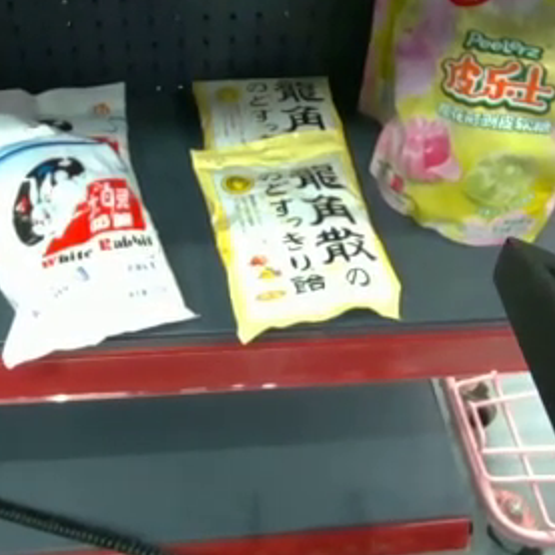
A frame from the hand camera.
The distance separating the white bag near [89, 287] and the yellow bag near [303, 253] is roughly 160 mm.
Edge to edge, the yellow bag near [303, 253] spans 118 mm.
